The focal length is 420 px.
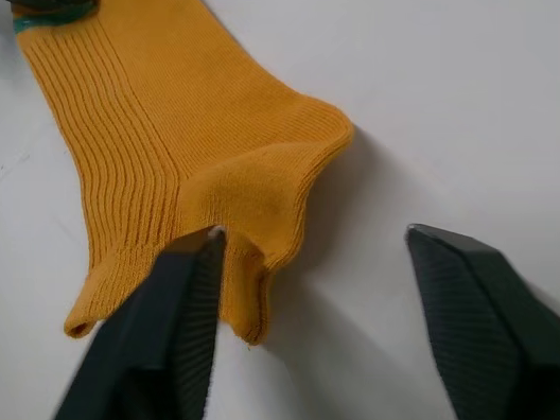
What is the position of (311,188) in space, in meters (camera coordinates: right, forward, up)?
(0.009, 0.114, 0.006)

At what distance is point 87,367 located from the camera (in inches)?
2.46

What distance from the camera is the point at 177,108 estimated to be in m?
0.152

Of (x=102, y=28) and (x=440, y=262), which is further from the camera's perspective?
(x=102, y=28)

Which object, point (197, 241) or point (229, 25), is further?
point (229, 25)

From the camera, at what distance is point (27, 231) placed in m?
0.151

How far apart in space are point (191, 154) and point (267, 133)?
2.8 centimetres

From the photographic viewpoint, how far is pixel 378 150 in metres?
0.113

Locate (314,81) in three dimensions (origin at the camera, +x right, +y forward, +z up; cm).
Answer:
(1.1, 12.9, 4.0)

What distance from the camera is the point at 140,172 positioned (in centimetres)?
14.6

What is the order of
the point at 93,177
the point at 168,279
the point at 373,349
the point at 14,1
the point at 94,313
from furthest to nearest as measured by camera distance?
the point at 14,1, the point at 93,177, the point at 94,313, the point at 373,349, the point at 168,279

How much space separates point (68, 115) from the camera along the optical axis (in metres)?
0.175

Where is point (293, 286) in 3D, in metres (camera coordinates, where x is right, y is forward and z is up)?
(0.003, 0.108, -0.020)

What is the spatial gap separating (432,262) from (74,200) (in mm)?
121

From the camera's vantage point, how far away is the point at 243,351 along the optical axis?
106mm

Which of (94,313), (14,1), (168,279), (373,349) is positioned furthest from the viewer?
(14,1)

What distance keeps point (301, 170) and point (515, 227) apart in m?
0.053

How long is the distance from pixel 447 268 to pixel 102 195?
0.387 feet

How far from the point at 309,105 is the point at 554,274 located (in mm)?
78

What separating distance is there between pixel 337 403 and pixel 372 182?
2.15 inches

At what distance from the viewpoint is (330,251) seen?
0.107 metres

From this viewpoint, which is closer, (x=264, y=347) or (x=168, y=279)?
(x=168, y=279)

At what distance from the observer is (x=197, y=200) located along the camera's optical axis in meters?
0.122
